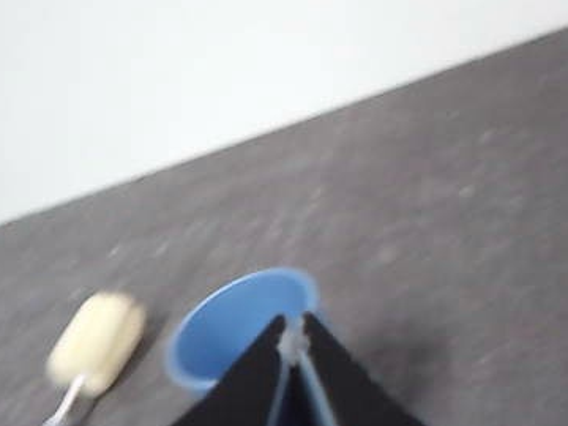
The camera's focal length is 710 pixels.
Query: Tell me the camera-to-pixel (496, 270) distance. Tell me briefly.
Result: The range from the camera to pixel (496, 270) is 466 millimeters.
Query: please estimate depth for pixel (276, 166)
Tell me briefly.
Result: Pixel (276, 166) is at a depth of 774 millimeters.
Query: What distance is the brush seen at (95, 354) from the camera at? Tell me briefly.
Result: The brush seen at (95, 354) appears at a camera distance of 540 millimeters.
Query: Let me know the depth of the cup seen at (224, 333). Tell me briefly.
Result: From where the picture was taken, the cup seen at (224, 333) is about 392 millimeters away.
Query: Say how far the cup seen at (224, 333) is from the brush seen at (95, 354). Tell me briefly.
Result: The distance from the cup seen at (224, 333) to the brush seen at (95, 354) is 187 millimeters.
